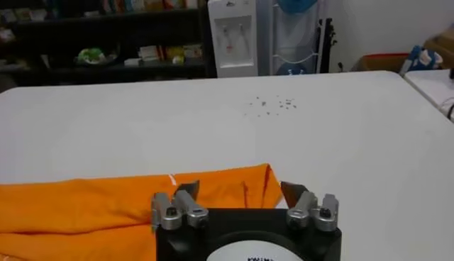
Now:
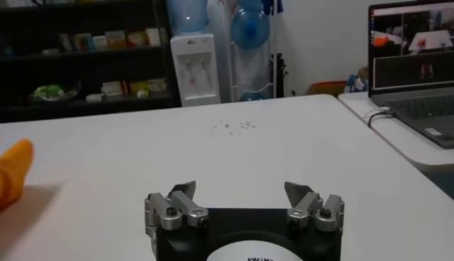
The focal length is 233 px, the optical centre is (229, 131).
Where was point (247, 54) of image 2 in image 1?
[291, 19]
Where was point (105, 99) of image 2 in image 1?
[142, 64]
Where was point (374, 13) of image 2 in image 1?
out of view
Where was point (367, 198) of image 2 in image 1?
[443, 218]
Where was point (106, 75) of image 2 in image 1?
[143, 39]
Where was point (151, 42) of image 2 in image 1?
[188, 4]
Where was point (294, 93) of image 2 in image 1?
[340, 66]
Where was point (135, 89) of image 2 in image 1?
[171, 55]
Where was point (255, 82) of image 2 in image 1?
[298, 52]
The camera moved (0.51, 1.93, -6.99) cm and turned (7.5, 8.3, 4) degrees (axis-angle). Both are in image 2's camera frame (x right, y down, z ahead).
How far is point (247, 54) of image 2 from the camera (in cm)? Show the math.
Match in image 1: (291, 19)
Lens distortion: small
Corrected for the turn = (291, 19) rotated by (-7.5, -8.3, -4) degrees = (247, 54)
Shift in x = 247 - 247 = 0 px, too small to triangulate
Estimated depth ≈ 200.6 cm
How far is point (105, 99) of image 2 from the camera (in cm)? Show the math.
Match in image 1: (142, 64)
Lens distortion: small
Corrected for the turn = (142, 64) rotated by (-7.5, -8.3, -4) degrees = (100, 100)
Shift in x = 100 - 105 = -5 px, too small to triangulate
Estimated depth ≈ 188.1 cm
